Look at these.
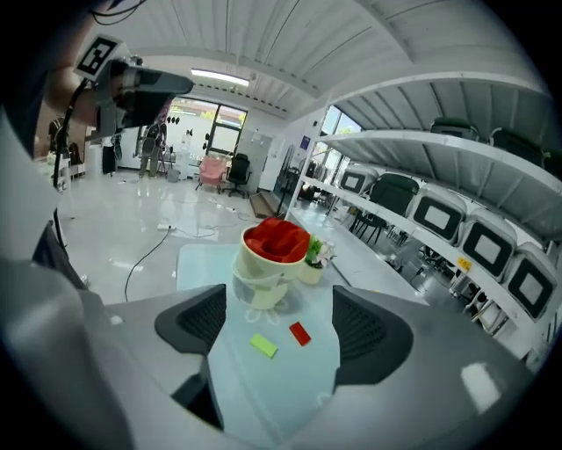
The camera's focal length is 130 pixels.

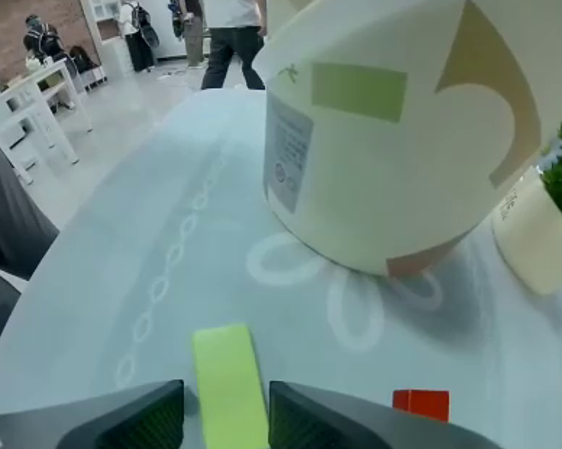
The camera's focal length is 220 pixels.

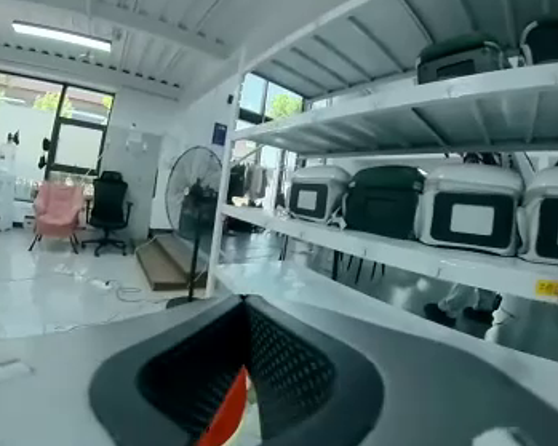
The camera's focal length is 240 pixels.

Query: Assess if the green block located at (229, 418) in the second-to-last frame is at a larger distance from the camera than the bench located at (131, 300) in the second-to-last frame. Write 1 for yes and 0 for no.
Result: 0
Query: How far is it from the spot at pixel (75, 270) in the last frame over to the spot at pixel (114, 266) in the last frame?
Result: about 483 millimeters
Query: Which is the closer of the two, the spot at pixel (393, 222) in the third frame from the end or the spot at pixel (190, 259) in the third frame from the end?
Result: the spot at pixel (190, 259) in the third frame from the end
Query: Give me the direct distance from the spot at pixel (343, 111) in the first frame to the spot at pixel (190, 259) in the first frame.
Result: about 1760 millimeters
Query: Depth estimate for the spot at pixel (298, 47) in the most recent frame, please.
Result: about 969 millimeters
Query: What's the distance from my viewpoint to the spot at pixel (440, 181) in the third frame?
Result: about 656 millimeters
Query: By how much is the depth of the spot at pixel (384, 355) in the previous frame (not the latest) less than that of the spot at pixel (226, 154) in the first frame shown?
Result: 3778 millimeters
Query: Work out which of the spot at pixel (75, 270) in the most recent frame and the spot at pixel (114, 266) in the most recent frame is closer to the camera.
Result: the spot at pixel (75, 270) in the most recent frame
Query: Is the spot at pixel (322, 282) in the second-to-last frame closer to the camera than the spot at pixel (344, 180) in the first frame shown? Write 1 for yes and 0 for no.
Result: 1
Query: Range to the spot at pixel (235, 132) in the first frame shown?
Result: about 3689 millimeters
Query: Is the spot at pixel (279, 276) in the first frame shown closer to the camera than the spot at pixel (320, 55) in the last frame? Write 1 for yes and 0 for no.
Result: 1
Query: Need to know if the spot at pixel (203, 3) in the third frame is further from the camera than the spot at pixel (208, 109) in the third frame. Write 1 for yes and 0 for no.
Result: 0
